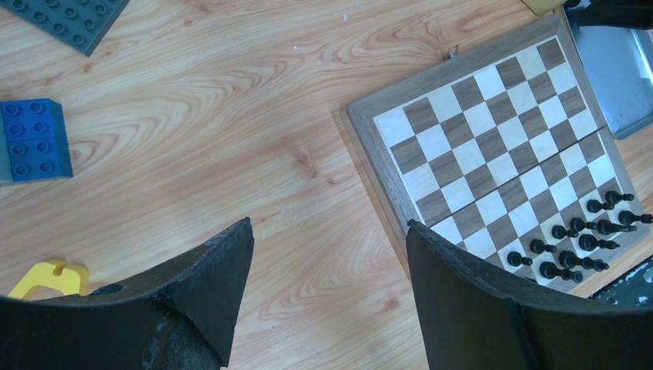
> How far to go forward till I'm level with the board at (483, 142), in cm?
17.8
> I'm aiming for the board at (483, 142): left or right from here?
right
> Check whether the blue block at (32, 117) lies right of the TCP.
no
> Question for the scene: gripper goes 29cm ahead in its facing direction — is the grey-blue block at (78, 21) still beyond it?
no
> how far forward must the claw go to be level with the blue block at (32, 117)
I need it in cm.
12.8
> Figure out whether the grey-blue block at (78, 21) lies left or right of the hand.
left
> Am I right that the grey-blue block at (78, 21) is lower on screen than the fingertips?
no
